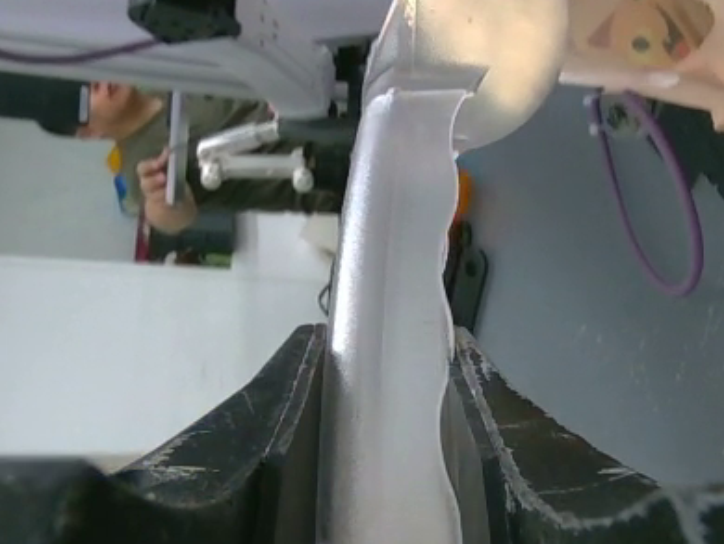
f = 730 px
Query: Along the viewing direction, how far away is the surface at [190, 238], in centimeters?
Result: Maybe 307.5 cm.
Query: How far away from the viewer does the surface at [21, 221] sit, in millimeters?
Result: I'd say 2989 mm.
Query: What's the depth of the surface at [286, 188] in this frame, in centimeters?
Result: 171.4 cm from the camera.
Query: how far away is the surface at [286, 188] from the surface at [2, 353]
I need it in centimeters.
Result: I'd say 135.8 cm.
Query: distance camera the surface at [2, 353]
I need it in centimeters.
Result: It's 247.8 cm away.
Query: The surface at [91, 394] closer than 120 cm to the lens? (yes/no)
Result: no
